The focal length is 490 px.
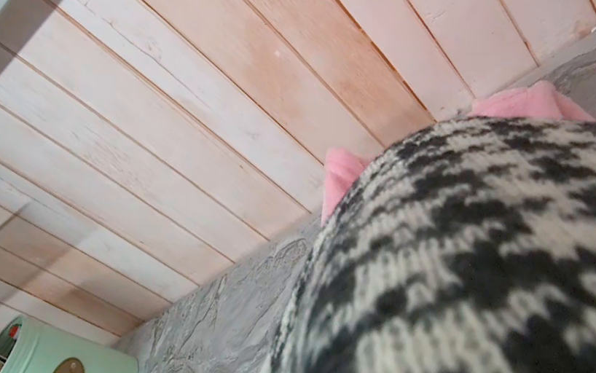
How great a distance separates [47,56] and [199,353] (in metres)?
0.355

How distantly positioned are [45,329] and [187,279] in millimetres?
174

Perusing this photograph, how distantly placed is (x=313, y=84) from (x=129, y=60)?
0.593 feet

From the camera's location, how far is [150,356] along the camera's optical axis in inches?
28.68

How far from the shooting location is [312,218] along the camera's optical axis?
606mm

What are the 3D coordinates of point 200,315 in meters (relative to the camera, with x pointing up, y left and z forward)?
(-0.156, 0.124, 0.685)

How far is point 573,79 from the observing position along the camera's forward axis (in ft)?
1.349

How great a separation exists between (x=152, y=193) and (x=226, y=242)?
0.112 m

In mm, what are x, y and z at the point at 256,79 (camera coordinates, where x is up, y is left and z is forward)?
(102, 40, 497)

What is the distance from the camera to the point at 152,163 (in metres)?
0.595

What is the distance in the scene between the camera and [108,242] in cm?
70.3

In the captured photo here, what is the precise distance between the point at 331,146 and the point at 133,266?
35.4 centimetres

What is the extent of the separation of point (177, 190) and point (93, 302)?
287 millimetres

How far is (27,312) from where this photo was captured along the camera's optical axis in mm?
824

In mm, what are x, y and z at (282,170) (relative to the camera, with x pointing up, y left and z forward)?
(19, 16, 577)

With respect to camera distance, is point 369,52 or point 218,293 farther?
point 218,293

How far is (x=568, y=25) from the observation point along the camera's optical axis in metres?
0.409

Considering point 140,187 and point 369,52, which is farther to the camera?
point 140,187

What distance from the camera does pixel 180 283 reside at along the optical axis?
749 millimetres

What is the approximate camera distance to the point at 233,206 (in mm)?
629

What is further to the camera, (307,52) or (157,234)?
(157,234)
